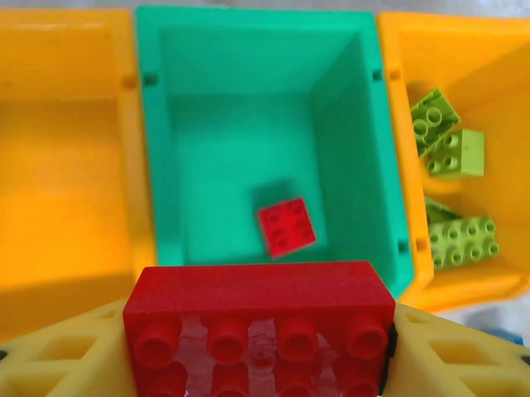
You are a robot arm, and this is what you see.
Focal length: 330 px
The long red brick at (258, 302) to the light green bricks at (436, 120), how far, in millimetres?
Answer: 224 millimetres
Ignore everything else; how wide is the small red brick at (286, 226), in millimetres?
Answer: 32 millimetres
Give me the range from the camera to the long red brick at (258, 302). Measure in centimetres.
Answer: 7.5 centimetres
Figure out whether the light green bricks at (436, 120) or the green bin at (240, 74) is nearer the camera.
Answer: the green bin
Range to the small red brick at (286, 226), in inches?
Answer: 8.2 inches
